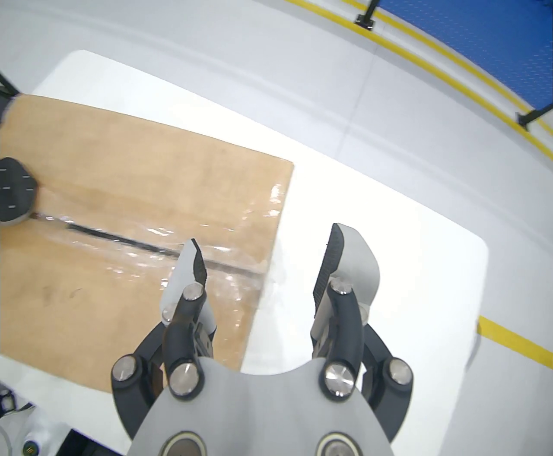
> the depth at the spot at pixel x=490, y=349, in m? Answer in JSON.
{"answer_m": 0.965}
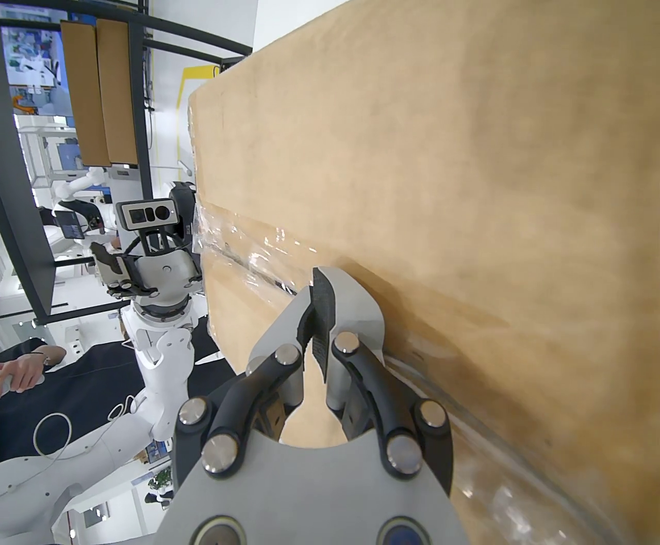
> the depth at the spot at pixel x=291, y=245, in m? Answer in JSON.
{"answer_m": 0.147}
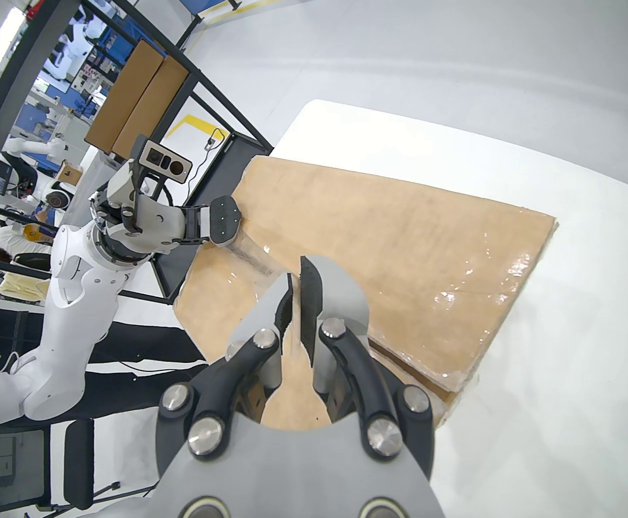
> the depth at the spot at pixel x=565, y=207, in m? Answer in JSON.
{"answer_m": 0.266}
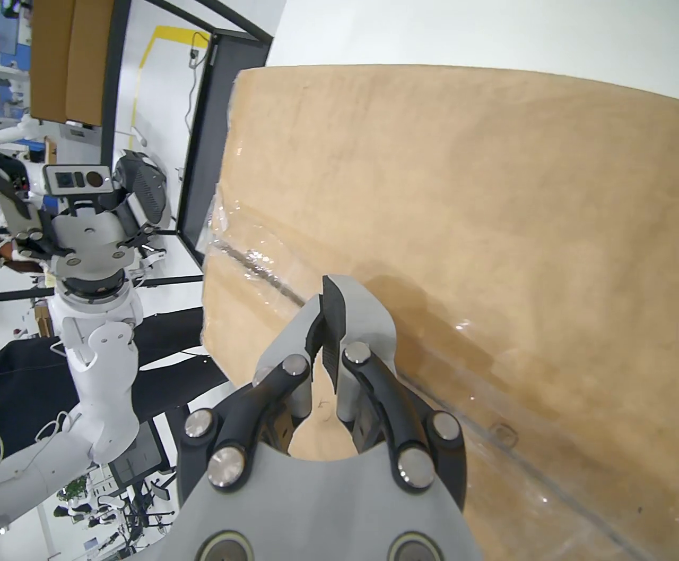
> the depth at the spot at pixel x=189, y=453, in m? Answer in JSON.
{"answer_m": 0.060}
